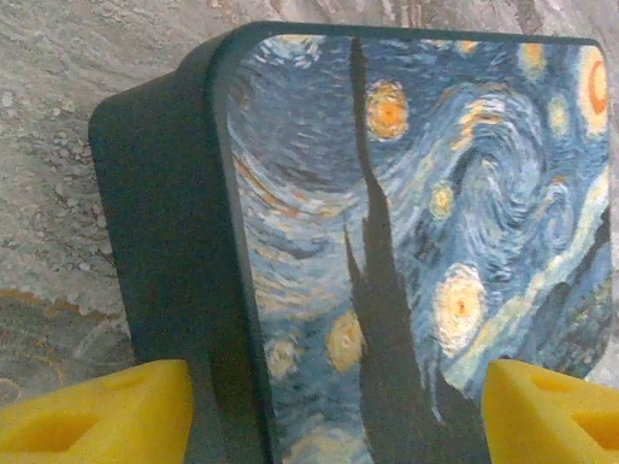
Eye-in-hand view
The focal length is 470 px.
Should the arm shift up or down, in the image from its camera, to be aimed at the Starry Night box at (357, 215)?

up

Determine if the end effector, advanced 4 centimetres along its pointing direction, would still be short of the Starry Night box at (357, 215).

no

